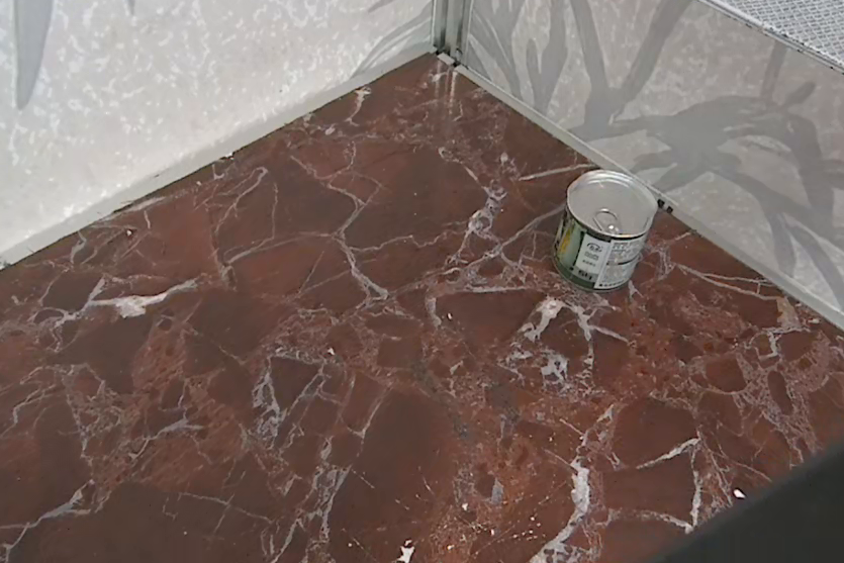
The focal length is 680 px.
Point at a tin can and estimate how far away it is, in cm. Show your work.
Location: (606, 204)
Edges: (564, 216), (644, 243)
Apparent span = √((644 - 564)² + (243 - 216)²) = 84 px
Real span ≈ 6.7 cm
Depth = focal length · real span / apparent span = 680 · 6.7 / 84 = 54.2 cm
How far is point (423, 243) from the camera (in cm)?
61.1
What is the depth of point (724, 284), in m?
0.607
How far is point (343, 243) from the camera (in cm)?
60.5
